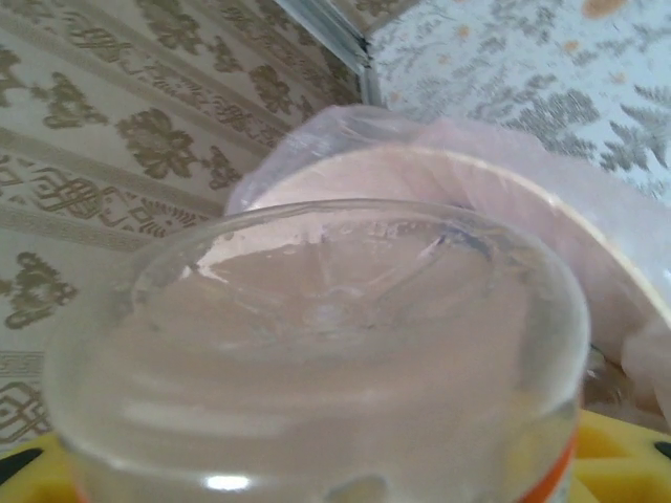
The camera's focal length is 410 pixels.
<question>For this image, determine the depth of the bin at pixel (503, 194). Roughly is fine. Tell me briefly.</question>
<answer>Its depth is about 0.15 m.</answer>
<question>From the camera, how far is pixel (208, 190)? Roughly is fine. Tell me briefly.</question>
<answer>I'd say 0.38 m.</answer>
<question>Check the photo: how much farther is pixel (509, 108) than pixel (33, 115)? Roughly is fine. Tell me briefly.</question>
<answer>0.19 m, approximately.</answer>
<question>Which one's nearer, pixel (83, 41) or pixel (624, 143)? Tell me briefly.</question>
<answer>That's pixel (83, 41).</answer>
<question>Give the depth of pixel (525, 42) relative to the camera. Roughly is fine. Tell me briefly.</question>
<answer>Somewhere near 0.47 m.</answer>
